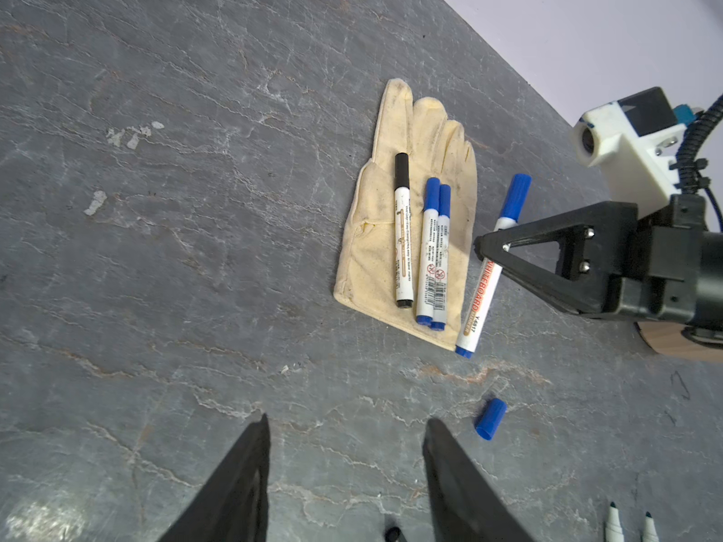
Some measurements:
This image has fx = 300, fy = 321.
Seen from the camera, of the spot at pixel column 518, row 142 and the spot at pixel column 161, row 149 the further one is the spot at pixel column 518, row 142.
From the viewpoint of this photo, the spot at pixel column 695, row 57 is 43.1 cm away.
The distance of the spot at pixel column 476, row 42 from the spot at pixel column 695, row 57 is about 27.9 cm.
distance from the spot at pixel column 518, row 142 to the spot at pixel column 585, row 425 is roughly 33.3 cm
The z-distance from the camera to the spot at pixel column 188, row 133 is 22.1 cm.
